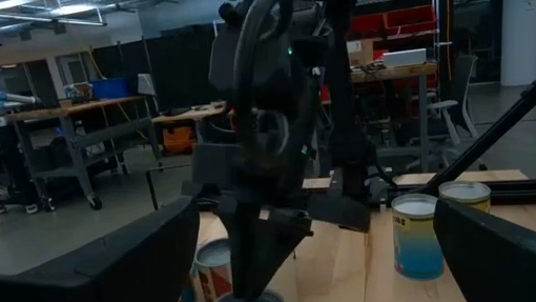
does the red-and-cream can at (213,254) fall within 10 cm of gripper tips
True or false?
false
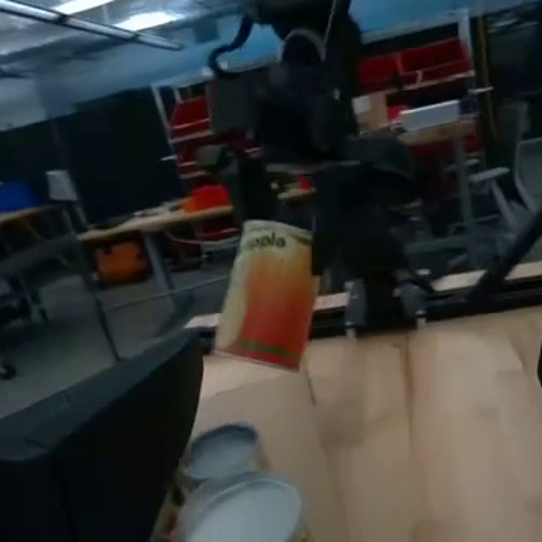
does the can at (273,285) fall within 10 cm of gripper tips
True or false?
false
